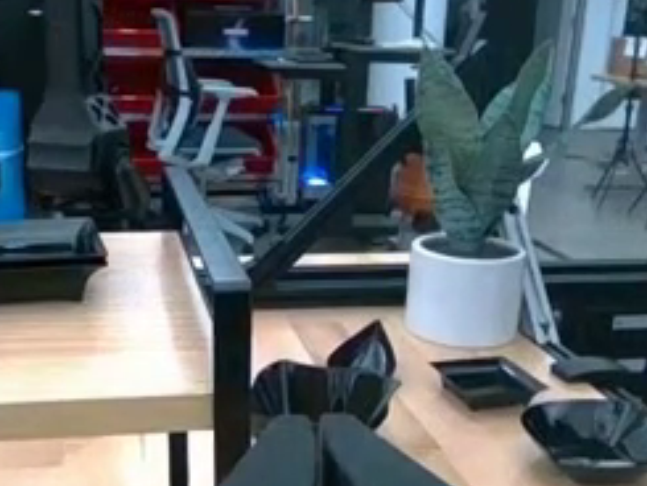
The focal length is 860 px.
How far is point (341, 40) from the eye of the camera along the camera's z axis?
3648 millimetres

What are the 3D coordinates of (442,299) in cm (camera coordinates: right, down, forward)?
(9.3, 4.7, 69.7)

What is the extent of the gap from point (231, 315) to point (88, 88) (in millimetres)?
509

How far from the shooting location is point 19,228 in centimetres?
32.6

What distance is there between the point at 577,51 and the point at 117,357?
4.293 m

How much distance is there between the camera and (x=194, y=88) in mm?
3507

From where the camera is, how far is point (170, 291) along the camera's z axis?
0.330 m

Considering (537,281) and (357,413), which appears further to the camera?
(537,281)

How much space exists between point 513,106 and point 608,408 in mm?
253

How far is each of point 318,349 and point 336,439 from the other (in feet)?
1.947

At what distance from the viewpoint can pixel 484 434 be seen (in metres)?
0.557

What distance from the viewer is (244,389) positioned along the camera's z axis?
0.777ft

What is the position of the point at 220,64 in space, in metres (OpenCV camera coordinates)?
(-0.436, -0.732, 3.587)

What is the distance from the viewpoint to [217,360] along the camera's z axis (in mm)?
234

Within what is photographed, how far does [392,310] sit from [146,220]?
0.234 metres

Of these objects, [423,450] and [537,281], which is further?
[537,281]

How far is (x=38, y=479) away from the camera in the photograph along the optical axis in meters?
0.476

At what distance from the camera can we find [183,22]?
3630 mm

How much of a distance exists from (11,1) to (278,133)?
1.256 metres

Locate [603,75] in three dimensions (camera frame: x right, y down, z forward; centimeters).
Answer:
(129.6, -77.5, 421.8)
